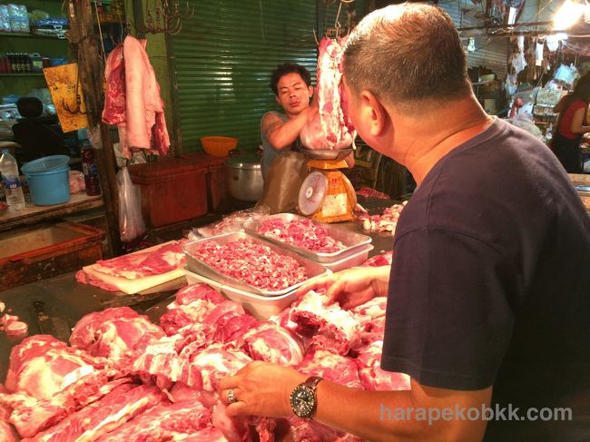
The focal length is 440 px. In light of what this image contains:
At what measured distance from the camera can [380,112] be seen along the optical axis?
4.20ft

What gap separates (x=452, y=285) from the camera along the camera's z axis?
1.02 m

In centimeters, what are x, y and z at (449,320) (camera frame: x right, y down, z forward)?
(36, 23, 103)

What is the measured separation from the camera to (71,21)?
150 inches

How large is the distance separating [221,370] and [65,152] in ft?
25.0

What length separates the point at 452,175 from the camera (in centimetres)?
109

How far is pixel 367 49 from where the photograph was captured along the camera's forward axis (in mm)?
1246

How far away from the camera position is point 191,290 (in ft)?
7.73

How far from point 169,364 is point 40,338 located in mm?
696

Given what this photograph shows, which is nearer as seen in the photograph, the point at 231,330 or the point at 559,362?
the point at 559,362

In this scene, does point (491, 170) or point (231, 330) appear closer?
point (491, 170)

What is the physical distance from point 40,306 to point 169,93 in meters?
5.26

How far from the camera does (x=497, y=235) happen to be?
1.04 meters

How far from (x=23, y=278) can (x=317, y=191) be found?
2.57m

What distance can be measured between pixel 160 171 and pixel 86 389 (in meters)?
4.45

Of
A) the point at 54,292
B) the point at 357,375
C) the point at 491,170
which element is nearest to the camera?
the point at 491,170

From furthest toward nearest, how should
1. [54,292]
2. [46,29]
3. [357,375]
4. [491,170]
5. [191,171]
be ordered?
[46,29] > [191,171] > [54,292] > [357,375] > [491,170]

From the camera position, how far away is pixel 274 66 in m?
8.33

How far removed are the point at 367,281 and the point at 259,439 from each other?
0.86m

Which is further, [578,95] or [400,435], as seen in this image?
[578,95]

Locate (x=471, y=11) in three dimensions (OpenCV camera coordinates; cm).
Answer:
(463, -550, 1166)

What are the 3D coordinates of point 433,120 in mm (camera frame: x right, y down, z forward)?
(378, -275, 1214)

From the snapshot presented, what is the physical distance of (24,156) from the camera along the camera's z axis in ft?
23.4
